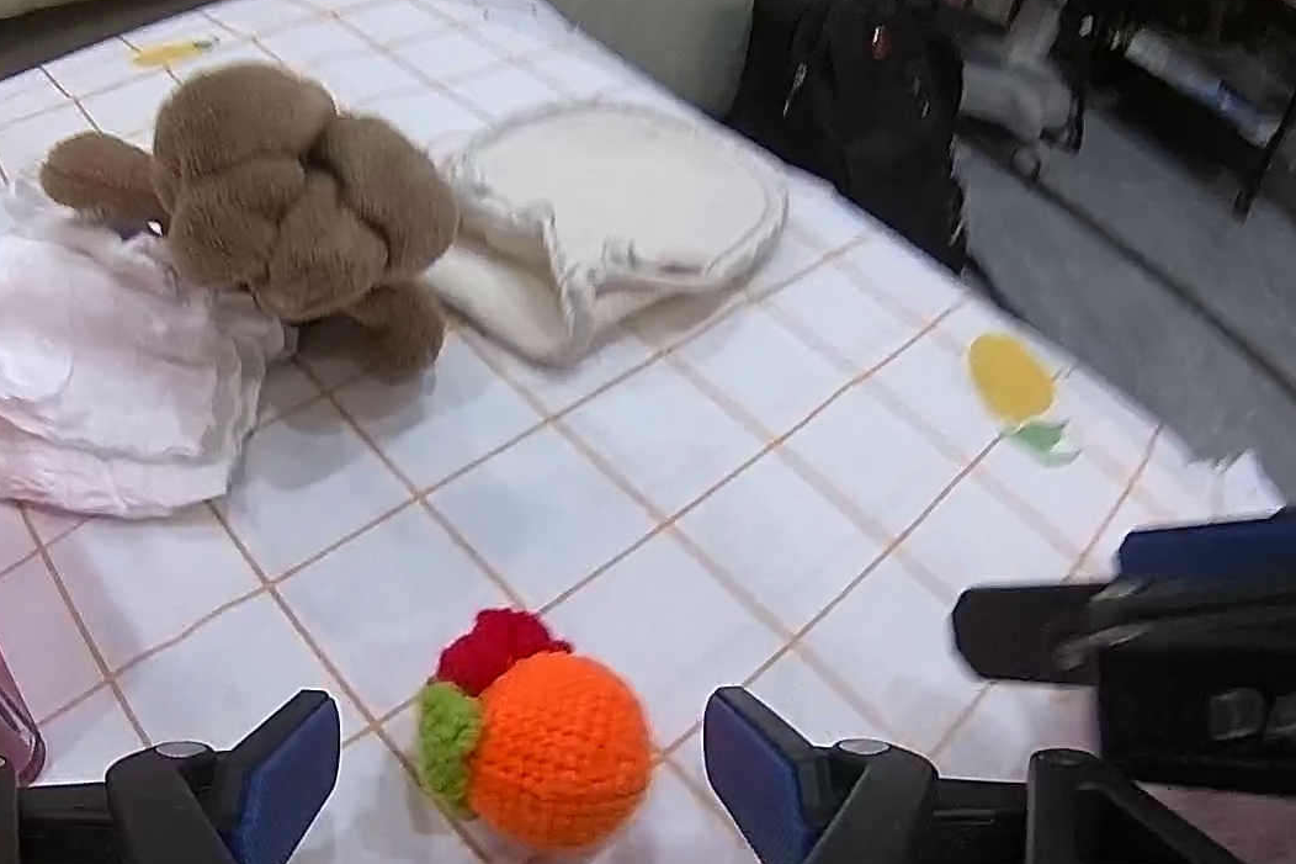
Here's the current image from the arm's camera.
**Which is at a greater distance from the camera, the brown plush toy or the orange crochet ball?
(A) the brown plush toy (B) the orange crochet ball**
A

**How about the orange crochet ball, does it exceed 0.065 m across?
(A) Yes (B) No**
B

**Distance, the orange crochet ball at [562, 764] to the brown plush toy at [295, 202]?
(A) 0.03 m (B) 0.06 m (C) 0.13 m (D) 0.28 m**
C

